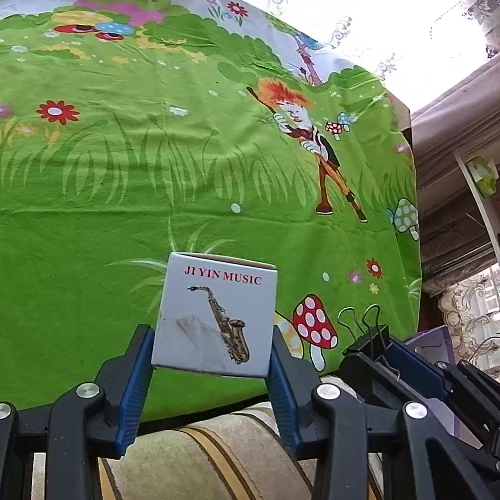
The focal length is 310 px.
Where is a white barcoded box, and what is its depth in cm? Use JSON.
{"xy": [217, 302], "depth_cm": 10.3}
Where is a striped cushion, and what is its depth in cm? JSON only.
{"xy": [215, 486], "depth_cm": 12.5}
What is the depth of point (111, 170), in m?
0.24
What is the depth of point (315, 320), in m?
0.28
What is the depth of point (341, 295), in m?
0.30
